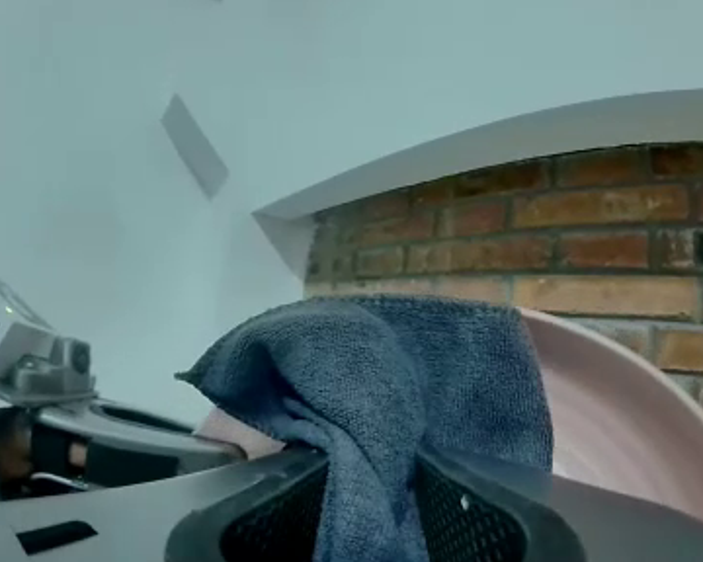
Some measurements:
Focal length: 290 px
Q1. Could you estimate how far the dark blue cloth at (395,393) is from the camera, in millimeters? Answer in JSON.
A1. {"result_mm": 97}

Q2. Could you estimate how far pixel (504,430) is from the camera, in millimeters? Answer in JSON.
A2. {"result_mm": 94}

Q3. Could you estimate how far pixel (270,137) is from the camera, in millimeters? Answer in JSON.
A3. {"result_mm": 500}

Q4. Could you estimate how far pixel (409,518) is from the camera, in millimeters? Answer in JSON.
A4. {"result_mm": 88}

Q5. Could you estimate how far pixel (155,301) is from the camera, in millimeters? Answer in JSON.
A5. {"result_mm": 583}

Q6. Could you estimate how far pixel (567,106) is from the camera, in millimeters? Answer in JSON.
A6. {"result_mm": 220}

